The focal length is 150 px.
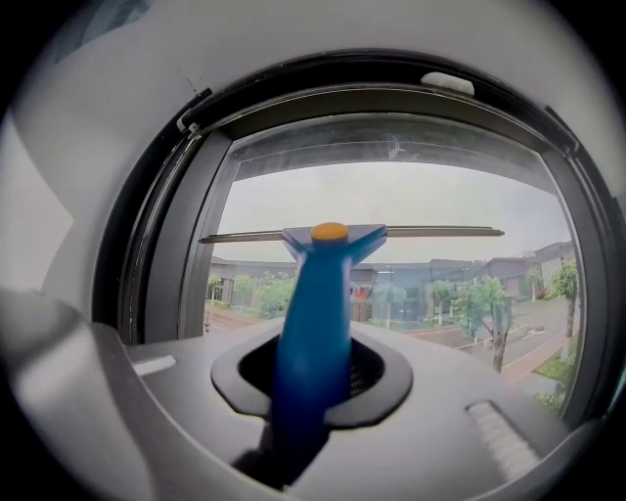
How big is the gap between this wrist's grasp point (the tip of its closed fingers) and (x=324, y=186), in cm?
15.7

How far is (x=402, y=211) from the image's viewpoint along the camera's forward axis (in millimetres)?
159

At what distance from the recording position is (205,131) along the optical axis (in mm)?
162

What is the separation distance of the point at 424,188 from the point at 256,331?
229 mm

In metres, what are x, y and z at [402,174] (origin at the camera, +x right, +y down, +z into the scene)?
(0.114, -0.096, 0.166)

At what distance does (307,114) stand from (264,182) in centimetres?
14.4

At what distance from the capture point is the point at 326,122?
0.679 ft

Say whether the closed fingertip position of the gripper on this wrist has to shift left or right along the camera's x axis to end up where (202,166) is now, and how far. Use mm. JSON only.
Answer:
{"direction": "left", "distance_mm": 179}

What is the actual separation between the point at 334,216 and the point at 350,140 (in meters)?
0.13

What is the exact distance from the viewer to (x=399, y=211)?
6.29 inches

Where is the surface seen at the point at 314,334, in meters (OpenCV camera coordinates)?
(-0.001, 0.042, 0.066)

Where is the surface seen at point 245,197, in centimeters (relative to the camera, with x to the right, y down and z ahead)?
(-10.9, -7.8, 20.9)

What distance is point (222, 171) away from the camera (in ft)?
0.76

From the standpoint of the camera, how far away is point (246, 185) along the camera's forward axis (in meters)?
0.21

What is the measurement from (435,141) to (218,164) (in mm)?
367

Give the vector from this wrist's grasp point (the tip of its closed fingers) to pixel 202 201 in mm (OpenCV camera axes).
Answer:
(-174, -128, 91)

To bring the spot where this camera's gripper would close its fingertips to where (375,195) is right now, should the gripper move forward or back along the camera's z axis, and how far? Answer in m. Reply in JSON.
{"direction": "forward", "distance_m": 0.063}

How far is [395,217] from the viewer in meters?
0.16

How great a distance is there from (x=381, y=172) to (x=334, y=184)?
66mm

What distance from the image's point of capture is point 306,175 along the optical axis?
0.637ft

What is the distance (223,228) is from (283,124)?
0.701 feet

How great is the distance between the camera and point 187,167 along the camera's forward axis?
0.16 m
